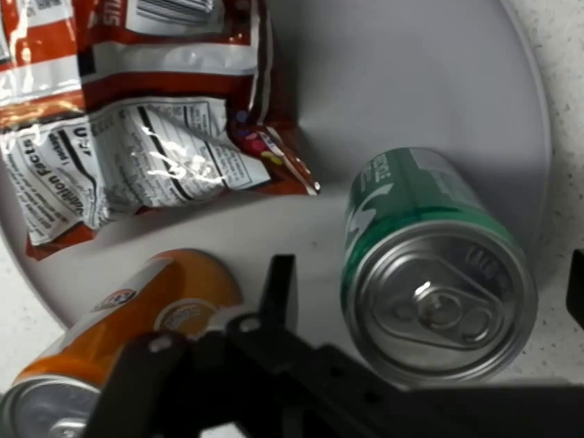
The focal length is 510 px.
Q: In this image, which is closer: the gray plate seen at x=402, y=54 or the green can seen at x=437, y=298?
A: The green can.
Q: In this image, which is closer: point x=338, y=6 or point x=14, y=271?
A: Point x=338, y=6.
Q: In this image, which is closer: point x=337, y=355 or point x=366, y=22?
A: Point x=337, y=355.
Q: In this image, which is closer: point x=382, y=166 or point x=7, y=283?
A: Point x=382, y=166.
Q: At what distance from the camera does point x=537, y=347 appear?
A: 24.9 centimetres.
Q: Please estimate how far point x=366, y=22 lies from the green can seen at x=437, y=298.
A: 12.9 centimetres.
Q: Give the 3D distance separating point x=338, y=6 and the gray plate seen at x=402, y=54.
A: 3.4 centimetres.
